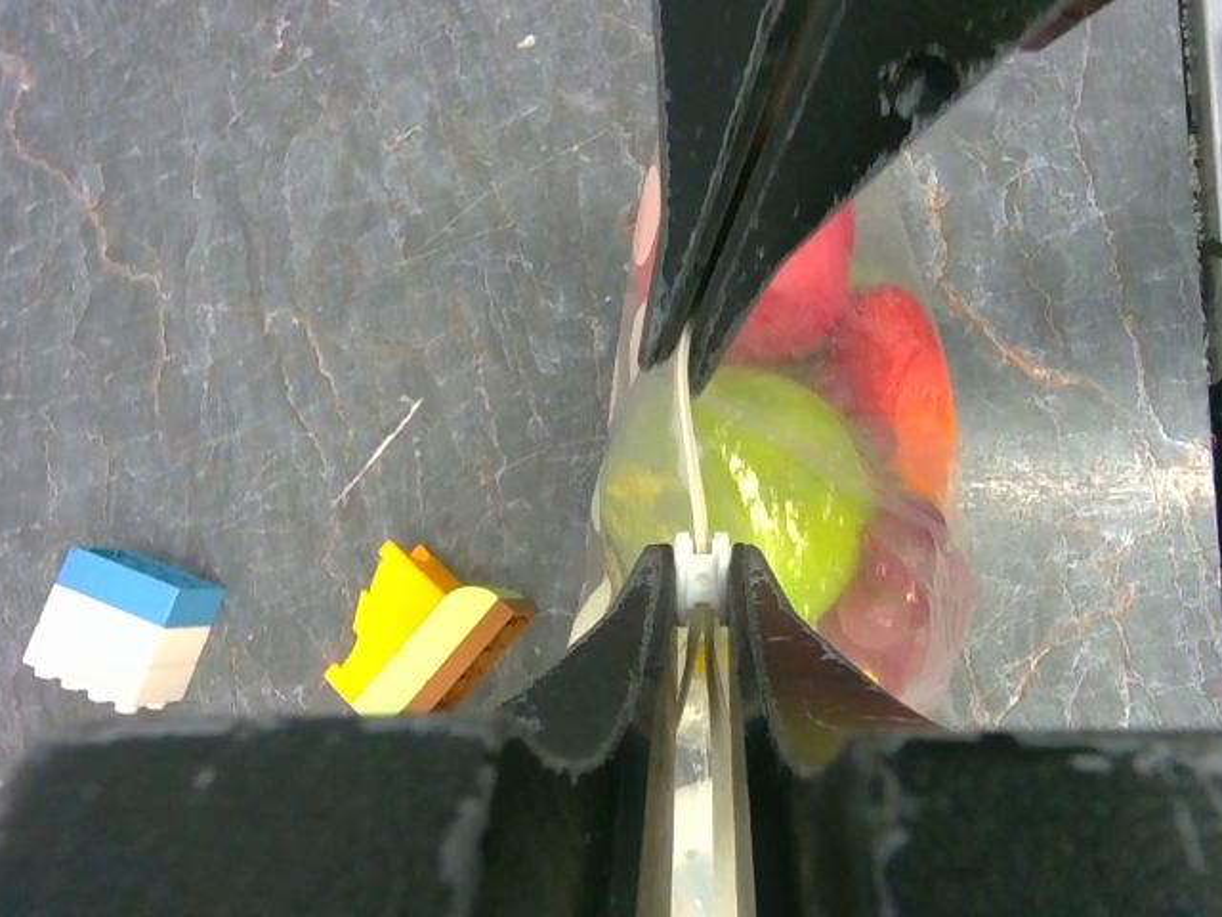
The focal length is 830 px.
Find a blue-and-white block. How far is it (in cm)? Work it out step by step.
Location: (126, 619)
Endpoints: (93, 700), (150, 560)
Span in the image = sqrt((150 - 93)^2 + (700 - 560)^2) = 151 px
Actual span ≈ 6.7 cm
Depth = focal length * actual span / span in the image = 830 * 6.7 / 151 = 36.8 cm
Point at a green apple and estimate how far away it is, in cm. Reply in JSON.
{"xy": [778, 457], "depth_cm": 18.0}
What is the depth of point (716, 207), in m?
0.119
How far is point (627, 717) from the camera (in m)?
0.076
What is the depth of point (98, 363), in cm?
44.3
